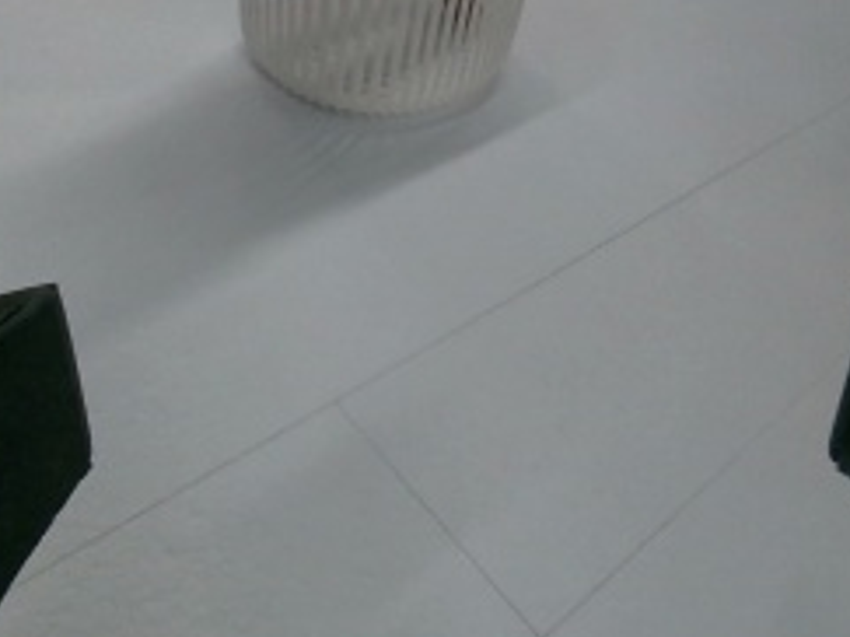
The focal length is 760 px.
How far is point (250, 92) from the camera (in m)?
0.319
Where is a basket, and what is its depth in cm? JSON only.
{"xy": [386, 29], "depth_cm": 28.6}
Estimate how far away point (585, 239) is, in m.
0.303
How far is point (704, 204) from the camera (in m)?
0.329
